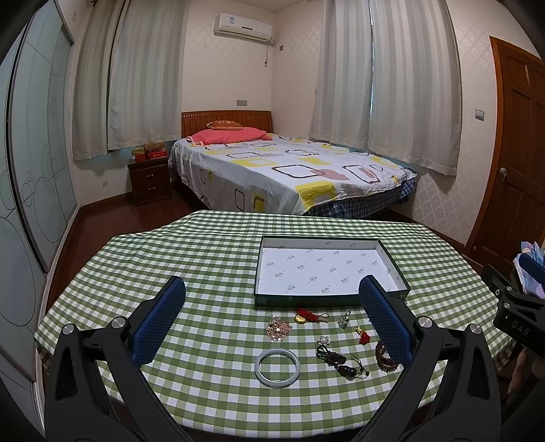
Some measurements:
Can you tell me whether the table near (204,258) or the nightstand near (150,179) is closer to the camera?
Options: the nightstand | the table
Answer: the table
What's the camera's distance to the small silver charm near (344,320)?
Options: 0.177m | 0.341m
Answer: 0.341m
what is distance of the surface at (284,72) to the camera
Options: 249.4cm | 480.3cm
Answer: 249.4cm
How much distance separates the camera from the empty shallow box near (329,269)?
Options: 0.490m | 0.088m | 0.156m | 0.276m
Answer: 0.490m
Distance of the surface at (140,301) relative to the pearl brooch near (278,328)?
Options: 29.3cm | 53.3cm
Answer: 29.3cm
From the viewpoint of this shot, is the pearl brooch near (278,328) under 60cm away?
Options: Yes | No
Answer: Yes
